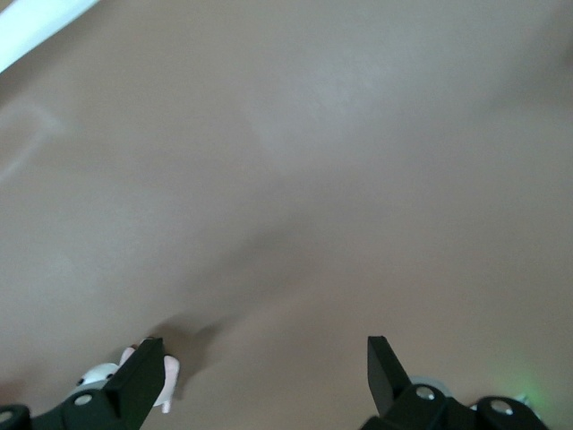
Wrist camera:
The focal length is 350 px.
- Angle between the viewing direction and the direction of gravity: 12°
